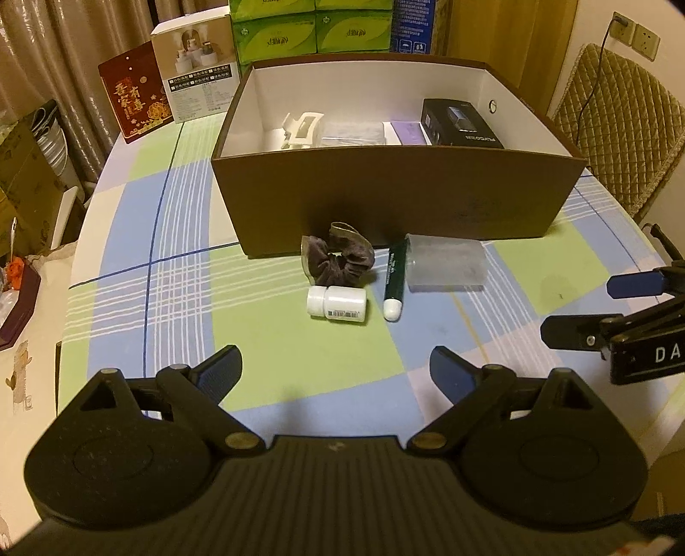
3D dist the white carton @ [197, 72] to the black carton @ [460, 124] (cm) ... 42.2
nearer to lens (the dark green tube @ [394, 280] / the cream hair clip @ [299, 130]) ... dark green tube
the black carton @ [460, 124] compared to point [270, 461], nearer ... point [270, 461]
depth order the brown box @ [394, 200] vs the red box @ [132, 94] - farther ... red box
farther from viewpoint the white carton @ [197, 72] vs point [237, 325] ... white carton @ [197, 72]
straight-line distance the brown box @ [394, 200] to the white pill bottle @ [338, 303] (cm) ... 9.9
